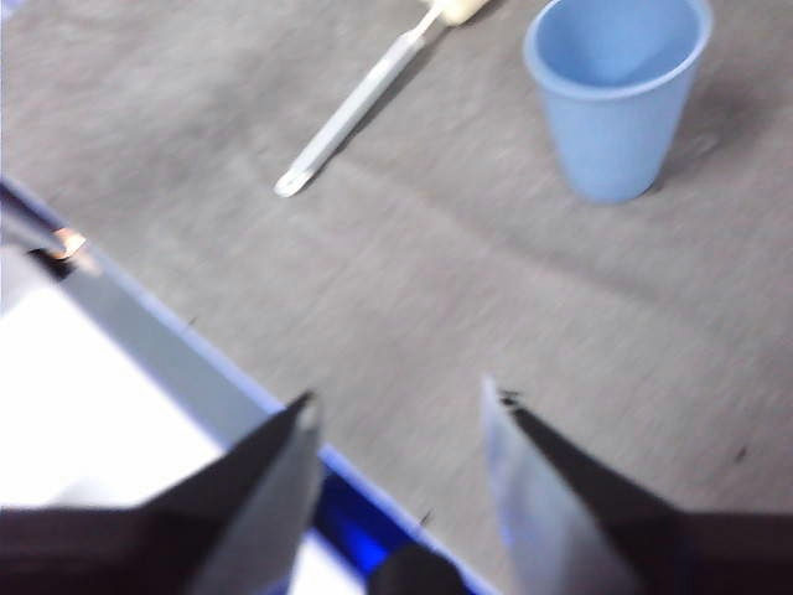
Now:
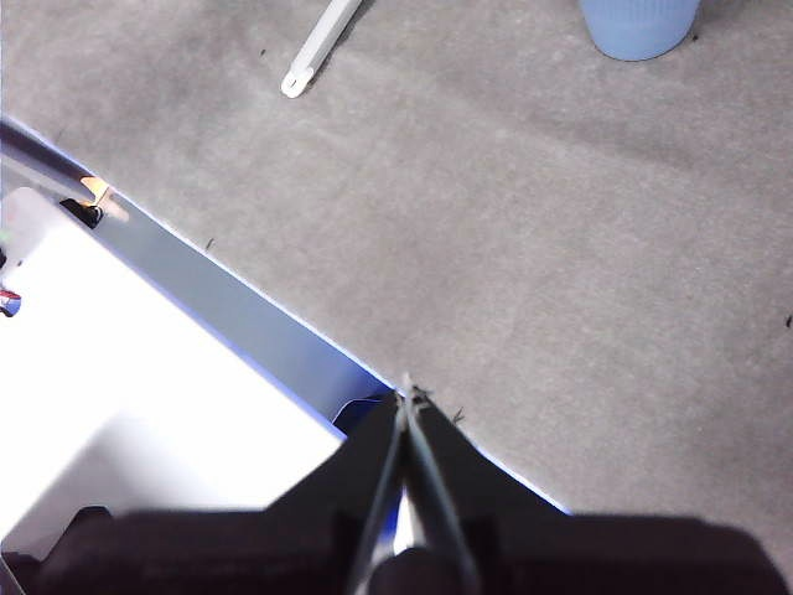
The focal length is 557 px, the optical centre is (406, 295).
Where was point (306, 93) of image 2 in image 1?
[301, 193]
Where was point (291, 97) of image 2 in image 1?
[286, 195]
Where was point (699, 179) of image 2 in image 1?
[658, 314]
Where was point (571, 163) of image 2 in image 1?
[544, 286]
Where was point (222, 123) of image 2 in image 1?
[217, 210]
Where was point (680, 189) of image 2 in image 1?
[641, 322]
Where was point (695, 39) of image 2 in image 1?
[658, 190]
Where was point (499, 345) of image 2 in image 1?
[468, 454]
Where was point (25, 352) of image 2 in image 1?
out of view
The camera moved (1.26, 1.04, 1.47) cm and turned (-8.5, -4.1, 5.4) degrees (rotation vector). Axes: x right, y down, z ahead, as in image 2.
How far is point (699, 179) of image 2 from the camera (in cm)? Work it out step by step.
Match in image 1: (658, 314)
Lens distortion: small
Without the rotation = (658, 314) rotated by (8.5, 4.1, -5.4) degrees = (707, 203)
Parallax in y = 203 − 179 = 24 px
Pixels from centre = 203 − 295 = -92 px
Depth = (focal length × move down − pixels from centre × move ahead) / parallax = (557 × 1.04 − (-92) × 1.47) / 24 = (579.28 − (-135.24)) / 24 = 714.52 / 24 = 29.8 cm
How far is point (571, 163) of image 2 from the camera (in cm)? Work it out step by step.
Match in image 1: (544, 286)
Lens distortion: small
Without the rotation = (544, 286) rotated by (8.5, 4.1, -5.4) degrees = (584, 186)
Parallax in y = 186 − 163 = 23 px
Pixels from centre = 186 − 295 = -109 px
Depth = (focal length × move down − pixels from centre × move ahead) / parallax = (557 × 1.04 − (-109) × 1.47) / 23 = (579.28 − (-160.23)) / 23 = 739.51 / 23 = 32.2 cm
